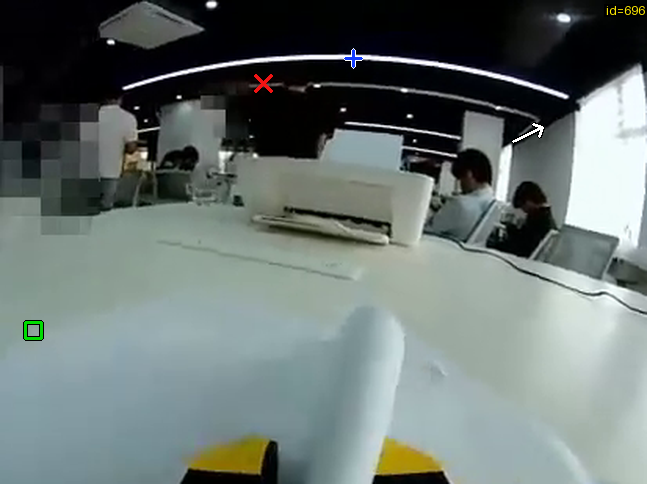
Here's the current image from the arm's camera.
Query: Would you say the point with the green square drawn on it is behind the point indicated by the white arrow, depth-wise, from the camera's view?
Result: No
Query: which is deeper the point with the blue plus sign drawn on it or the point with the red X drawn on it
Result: point with the red X drawn on it
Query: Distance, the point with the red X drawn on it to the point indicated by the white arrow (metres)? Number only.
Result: 4.65
